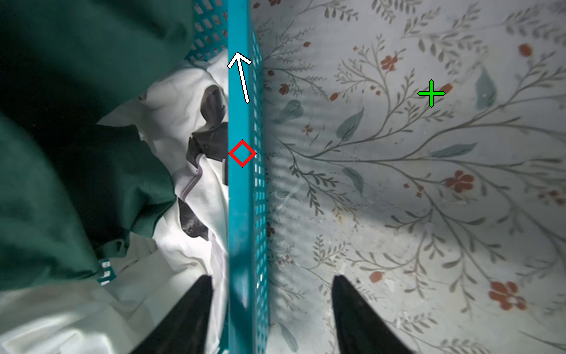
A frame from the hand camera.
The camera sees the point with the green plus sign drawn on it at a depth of 6 in.
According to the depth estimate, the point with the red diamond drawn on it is 4 in from the camera.
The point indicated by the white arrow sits 4 in from the camera.
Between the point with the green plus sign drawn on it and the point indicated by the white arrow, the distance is 6 in.
